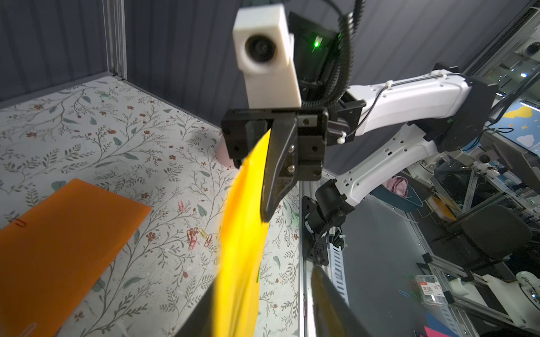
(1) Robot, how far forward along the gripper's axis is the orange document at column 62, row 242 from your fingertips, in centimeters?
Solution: 15.1 centimeters
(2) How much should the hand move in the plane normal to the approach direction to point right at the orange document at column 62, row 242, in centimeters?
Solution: 32.2 centimeters to the left, 14.2 centimeters down
